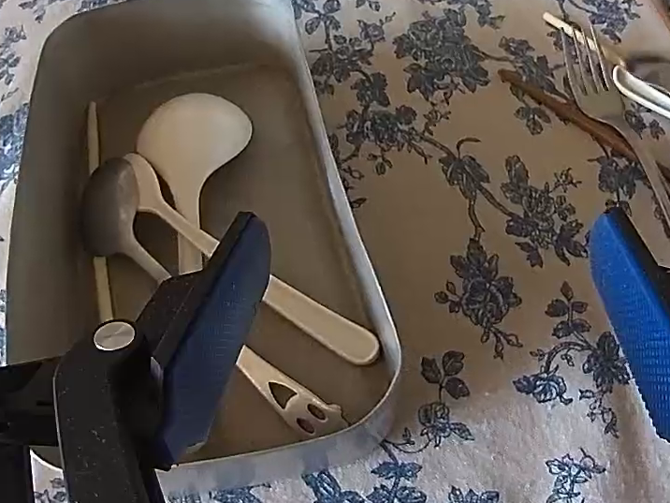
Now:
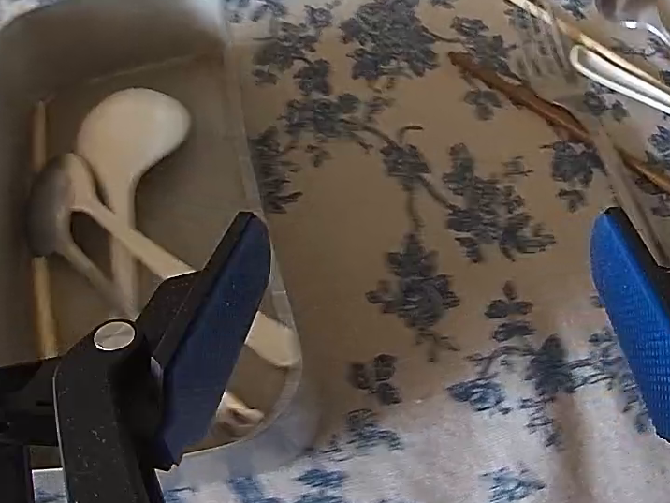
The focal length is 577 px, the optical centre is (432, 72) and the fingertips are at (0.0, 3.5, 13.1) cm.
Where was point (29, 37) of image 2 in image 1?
[85, 39]
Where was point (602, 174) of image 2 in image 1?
[645, 186]
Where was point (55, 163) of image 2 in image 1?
[115, 164]
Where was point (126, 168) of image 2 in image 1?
[193, 171]
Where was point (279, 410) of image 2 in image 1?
[359, 406]
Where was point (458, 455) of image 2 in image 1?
[524, 444]
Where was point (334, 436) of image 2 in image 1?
[407, 430]
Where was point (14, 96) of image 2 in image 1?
[69, 96]
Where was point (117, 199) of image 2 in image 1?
[184, 201]
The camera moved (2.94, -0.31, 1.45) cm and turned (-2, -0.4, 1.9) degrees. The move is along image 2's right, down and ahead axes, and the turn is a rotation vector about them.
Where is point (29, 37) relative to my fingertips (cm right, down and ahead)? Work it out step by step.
Match in image 1: (85, 39)
Lens distortion: too large to triangulate
Estimated depth ≈ 23.2 cm
Right of the camera ≈ -19.8 cm
Down from the camera ≈ -1.7 cm
Offset = (right, down, depth) - fingertips = (-19.8, -1.7, 23.2) - (0.0, 3.5, 13.1) = (-19.8, -5.2, 10.1) cm
Would the fingertips close on that exact spot? no
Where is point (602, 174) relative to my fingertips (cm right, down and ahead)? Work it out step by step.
Match in image 1: (645, 186)
Lens distortion: too large to triangulate
Estimated depth ≈ 24.5 cm
Right of the camera ≈ 7.5 cm
Down from the camera ≈ 4.5 cm
Offset = (right, down, depth) - fingertips = (7.5, 4.5, 24.5) - (0.0, 3.5, 13.1) = (7.5, 1.0, 11.4) cm
Would the fingertips close on that exact spot? no
